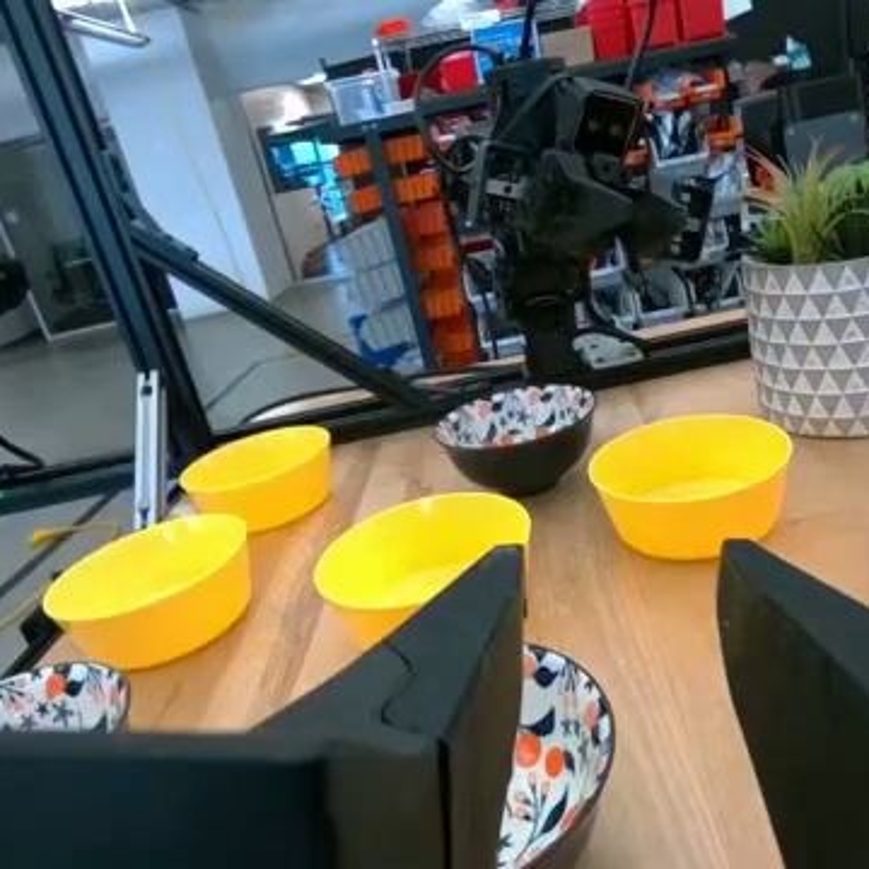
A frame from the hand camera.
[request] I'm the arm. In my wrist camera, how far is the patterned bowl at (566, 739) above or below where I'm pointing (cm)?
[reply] 15.1 centimeters down
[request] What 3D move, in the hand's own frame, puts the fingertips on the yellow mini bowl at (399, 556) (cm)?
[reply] 9.4 centimeters left, 17.1 centimeters down and 31.1 centimeters forward
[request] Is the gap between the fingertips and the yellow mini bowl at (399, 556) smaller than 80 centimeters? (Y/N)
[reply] Y
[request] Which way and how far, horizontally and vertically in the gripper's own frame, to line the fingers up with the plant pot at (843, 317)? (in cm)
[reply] 18.5 centimeters right and 4.8 centimeters down
